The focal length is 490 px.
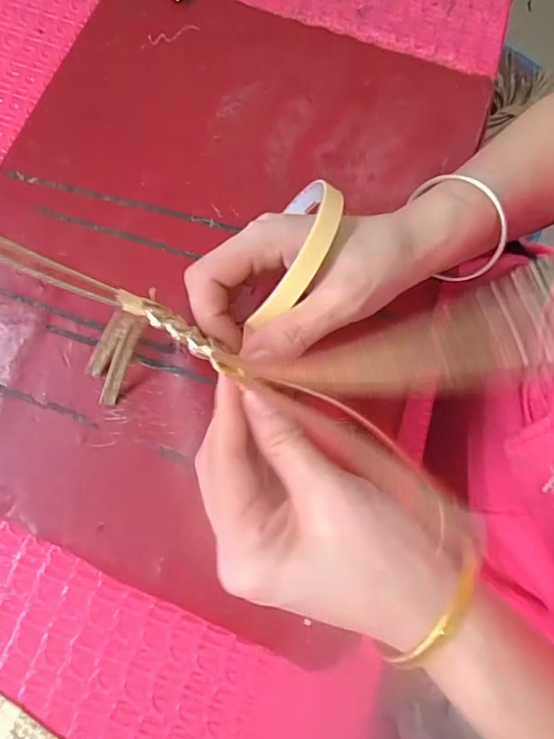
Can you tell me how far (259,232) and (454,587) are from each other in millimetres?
147

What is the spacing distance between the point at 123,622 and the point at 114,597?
0.014 meters

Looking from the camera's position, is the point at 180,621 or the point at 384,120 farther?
the point at 384,120

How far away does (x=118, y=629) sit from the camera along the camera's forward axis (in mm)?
291

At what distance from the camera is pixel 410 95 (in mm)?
348

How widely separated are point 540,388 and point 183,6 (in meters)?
0.365

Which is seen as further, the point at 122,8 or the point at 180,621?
the point at 122,8

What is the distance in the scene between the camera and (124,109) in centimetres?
32.3

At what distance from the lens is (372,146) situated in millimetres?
345

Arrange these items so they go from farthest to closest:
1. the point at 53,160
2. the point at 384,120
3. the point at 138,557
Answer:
1. the point at 384,120
2. the point at 53,160
3. the point at 138,557

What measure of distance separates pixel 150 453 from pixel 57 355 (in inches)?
3.29

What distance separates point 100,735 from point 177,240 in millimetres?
284

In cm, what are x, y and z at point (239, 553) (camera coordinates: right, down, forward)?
(-1.4, 6.1, 17.5)

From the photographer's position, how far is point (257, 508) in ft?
0.593

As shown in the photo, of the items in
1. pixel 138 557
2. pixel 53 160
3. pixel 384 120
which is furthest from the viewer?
pixel 384 120

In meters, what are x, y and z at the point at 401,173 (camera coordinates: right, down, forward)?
(0.091, -0.149, 0.352)

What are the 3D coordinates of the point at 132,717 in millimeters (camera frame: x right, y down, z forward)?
(-81, 186, 288)

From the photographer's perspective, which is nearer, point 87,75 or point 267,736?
point 267,736

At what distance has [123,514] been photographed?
0.282 meters

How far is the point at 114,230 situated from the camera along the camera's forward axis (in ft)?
1.009

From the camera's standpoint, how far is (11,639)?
28.7 cm

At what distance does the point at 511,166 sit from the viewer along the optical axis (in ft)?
0.837

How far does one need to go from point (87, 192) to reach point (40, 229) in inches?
1.56
